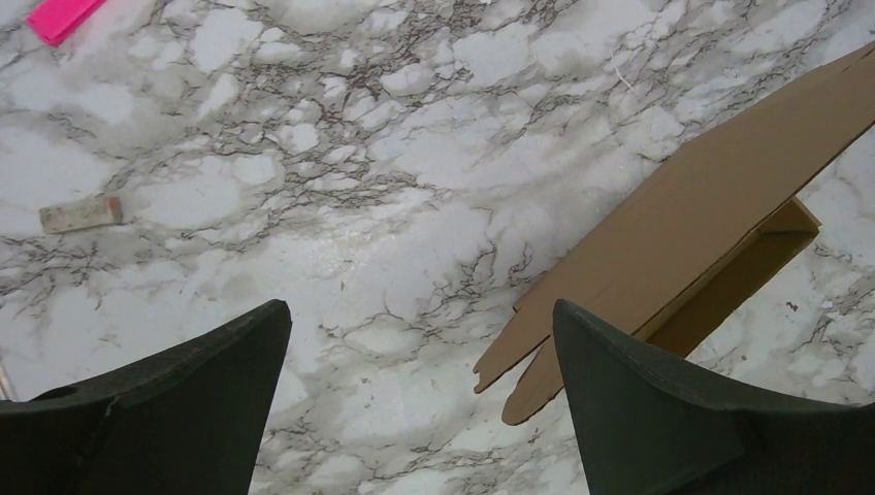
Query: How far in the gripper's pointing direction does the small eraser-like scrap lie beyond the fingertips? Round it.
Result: 0.16 m
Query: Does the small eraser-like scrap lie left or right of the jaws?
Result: left
